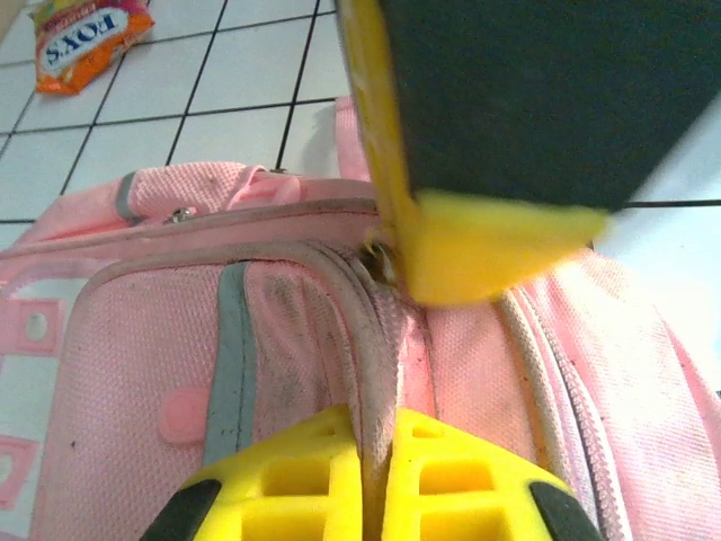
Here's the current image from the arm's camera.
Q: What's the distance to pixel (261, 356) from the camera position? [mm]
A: 107 mm
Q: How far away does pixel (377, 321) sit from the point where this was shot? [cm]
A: 8.8 cm
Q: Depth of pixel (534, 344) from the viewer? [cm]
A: 9.5 cm
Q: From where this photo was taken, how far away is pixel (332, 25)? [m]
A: 0.369 m
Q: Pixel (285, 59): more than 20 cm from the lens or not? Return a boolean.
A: True
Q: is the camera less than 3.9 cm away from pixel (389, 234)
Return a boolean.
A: False
